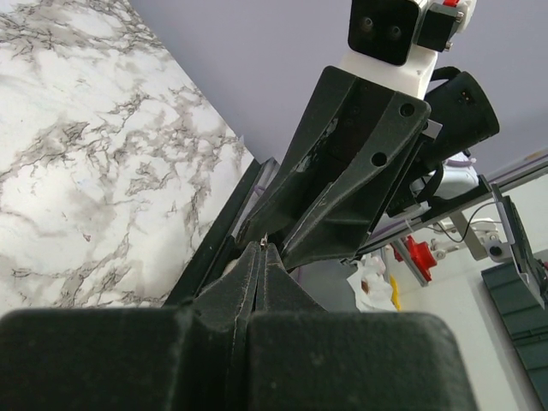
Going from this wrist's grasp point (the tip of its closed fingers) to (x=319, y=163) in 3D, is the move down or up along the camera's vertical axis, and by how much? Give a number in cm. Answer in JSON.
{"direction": "up", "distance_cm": 4.7}

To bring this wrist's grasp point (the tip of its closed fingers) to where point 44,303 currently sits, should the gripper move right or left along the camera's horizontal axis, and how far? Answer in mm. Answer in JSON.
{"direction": "left", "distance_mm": 191}

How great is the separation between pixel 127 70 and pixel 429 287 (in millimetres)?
2863

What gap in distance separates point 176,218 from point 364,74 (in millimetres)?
321

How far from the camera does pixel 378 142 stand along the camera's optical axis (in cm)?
18.2

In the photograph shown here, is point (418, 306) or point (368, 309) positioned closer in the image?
point (368, 309)

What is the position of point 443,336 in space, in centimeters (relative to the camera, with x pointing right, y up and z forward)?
(1.6, -1.2, 3.2)

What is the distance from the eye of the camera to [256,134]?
740 mm

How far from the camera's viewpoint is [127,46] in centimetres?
53.6

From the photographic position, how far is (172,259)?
416mm

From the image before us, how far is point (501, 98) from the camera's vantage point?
1.971ft

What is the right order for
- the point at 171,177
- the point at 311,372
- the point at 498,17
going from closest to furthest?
the point at 311,372 < the point at 171,177 < the point at 498,17

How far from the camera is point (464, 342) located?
2326 millimetres

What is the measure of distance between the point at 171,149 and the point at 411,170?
35.2cm

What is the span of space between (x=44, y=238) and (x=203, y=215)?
22.1 cm

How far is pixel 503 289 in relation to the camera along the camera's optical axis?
2.354 m

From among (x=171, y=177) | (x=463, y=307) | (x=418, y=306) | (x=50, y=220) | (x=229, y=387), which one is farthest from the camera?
(x=418, y=306)

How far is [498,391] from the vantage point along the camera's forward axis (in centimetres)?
200.7

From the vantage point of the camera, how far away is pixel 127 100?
1.577 feet

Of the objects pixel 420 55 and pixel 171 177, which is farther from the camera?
pixel 171 177

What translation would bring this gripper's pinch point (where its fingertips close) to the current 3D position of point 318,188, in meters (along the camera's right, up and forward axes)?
(0.034, 0.032, 0.069)

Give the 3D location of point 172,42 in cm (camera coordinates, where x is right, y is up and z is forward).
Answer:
(-20.5, 33.0, 65.7)

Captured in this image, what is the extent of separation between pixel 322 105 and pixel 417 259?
1.336 meters

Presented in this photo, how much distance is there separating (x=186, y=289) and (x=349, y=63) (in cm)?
31.8

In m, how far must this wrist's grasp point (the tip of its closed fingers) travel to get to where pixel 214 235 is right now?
0.363

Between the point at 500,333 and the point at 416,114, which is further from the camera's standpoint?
the point at 500,333

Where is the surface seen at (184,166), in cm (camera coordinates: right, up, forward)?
(-14.1, 6.6, 51.6)
